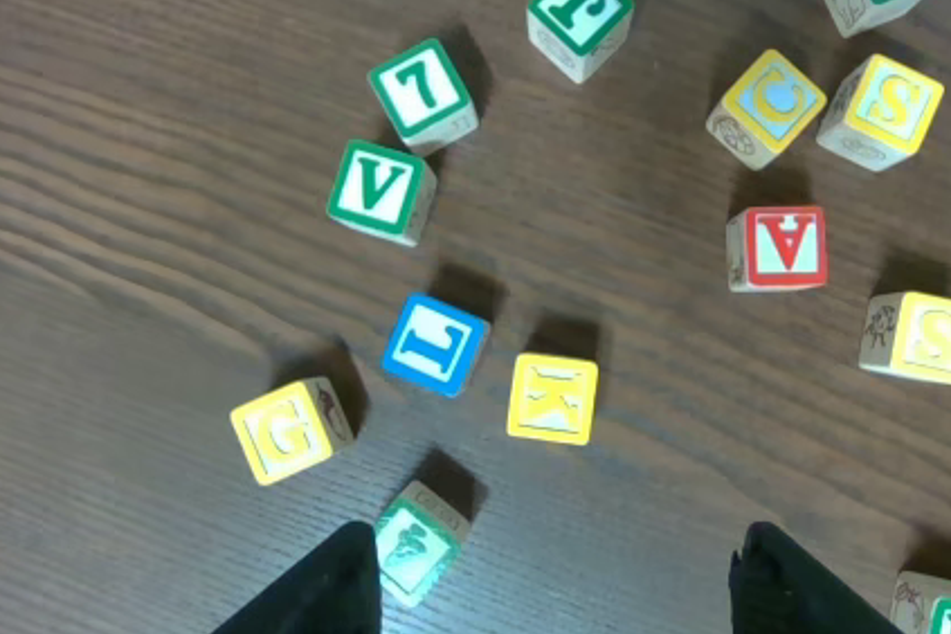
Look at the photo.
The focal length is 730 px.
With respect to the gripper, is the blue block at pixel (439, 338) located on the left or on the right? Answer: left
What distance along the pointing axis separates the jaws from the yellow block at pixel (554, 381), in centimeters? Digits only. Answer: 15
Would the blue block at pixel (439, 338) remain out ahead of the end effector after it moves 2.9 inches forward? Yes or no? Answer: Yes
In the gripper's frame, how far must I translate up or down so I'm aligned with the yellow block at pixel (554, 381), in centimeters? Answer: 7 down
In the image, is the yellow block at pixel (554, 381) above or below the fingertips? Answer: Above
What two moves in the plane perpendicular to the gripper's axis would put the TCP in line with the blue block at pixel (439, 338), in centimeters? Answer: 4 left; 5 down
